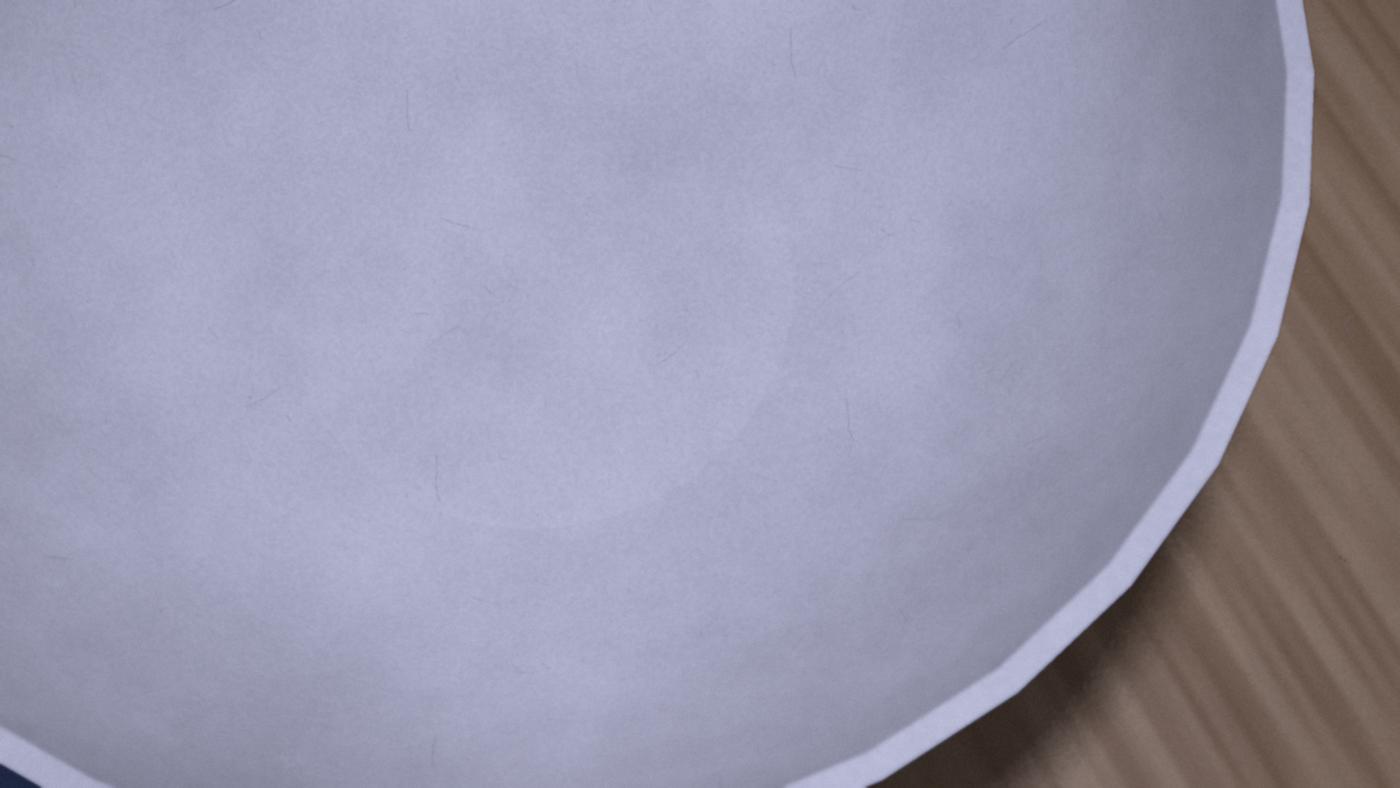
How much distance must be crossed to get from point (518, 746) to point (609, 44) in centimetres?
11.6

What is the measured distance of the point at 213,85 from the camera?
0.941ft

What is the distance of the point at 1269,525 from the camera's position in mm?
276

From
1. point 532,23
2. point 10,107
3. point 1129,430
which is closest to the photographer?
point 1129,430

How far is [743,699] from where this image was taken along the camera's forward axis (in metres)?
0.24

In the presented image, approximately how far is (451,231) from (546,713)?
81 millimetres

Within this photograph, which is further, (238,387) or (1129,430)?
(238,387)

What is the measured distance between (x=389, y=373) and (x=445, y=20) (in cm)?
5.8

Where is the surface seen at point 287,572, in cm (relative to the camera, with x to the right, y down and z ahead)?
(-5.7, 2.5, 26.2)

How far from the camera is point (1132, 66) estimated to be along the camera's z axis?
25.1 centimetres

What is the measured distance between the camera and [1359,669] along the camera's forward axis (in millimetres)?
269

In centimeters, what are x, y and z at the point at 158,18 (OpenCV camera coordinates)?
(-8.0, -5.6, 28.1)

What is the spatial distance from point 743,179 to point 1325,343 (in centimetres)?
9.1

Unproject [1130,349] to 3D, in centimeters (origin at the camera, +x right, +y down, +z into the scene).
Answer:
(5.4, -0.6, 23.7)

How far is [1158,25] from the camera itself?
245mm

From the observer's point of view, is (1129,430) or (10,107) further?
(10,107)

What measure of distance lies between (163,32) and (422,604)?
0.09 m

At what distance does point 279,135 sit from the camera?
0.954 ft

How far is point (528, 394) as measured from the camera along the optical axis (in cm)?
27.9

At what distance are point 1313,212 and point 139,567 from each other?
181 millimetres

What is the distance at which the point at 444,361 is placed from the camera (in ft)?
0.92

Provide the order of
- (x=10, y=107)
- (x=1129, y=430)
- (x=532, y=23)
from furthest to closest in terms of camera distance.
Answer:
(x=532, y=23)
(x=10, y=107)
(x=1129, y=430)
